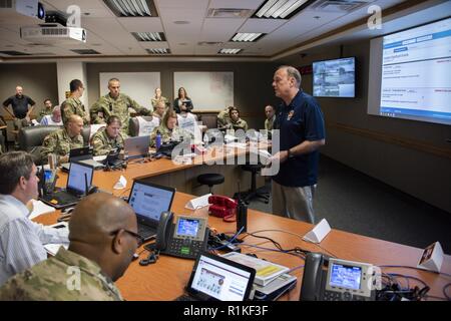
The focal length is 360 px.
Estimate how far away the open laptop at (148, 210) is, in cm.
215.0
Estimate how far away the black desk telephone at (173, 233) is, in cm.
184.8
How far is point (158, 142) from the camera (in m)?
4.758
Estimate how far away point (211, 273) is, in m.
1.404
